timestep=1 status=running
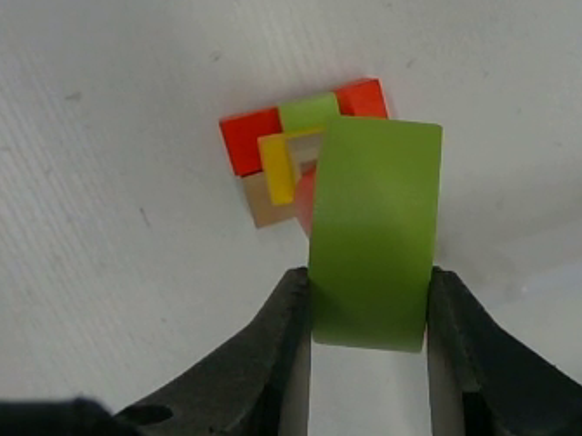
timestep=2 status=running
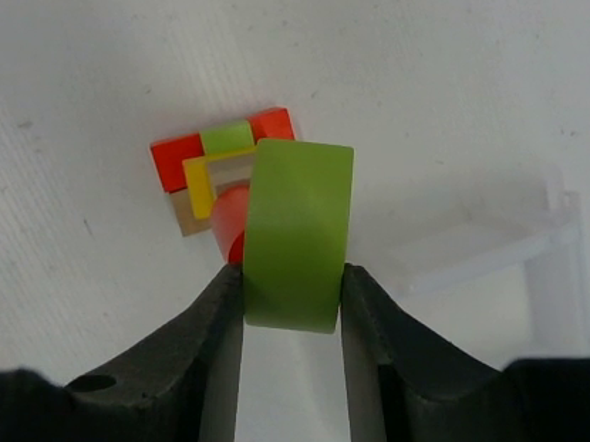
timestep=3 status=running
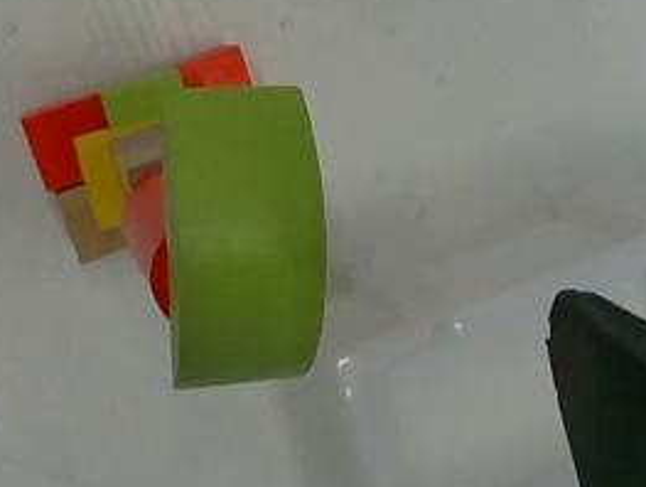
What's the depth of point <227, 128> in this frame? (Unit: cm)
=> 16 cm
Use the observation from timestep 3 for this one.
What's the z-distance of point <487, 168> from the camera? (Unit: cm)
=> 38 cm
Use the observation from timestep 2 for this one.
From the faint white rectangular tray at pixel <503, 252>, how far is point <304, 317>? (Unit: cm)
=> 18 cm
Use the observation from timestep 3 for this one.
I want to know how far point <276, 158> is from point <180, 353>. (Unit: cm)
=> 4 cm
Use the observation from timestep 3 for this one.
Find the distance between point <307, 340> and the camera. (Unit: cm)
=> 17 cm
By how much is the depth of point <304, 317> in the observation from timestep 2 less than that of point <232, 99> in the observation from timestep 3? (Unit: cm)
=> 3 cm
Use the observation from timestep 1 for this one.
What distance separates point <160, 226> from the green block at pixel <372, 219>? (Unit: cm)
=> 21 cm
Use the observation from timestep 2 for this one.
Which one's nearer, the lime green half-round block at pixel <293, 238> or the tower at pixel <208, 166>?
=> The lime green half-round block
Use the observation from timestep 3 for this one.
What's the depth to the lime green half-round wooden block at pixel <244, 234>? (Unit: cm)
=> 16 cm
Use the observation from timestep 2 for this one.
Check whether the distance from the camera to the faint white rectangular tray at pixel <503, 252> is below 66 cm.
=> Yes
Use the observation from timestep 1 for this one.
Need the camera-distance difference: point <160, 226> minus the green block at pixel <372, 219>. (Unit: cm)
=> 20 cm
